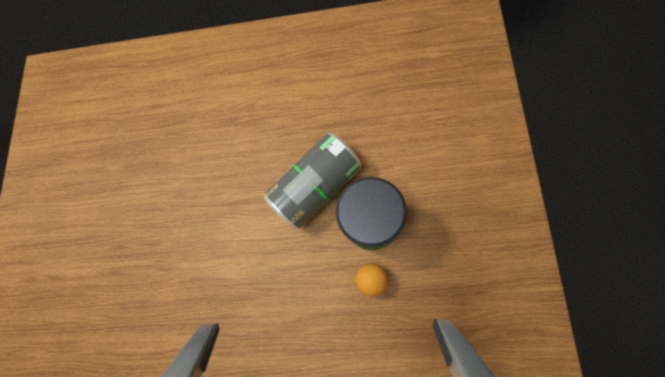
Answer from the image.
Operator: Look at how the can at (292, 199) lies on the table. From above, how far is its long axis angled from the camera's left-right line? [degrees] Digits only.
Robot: 44
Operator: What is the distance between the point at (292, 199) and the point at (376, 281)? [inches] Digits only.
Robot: 5.5
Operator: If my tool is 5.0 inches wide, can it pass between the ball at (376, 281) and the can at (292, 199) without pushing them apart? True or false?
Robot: false
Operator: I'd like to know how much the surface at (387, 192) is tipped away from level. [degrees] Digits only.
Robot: 0
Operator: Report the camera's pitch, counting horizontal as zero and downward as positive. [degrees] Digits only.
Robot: 75
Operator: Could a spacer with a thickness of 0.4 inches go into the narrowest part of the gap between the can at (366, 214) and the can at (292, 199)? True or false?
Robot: true
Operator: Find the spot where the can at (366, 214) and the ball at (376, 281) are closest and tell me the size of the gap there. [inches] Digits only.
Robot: 0.6
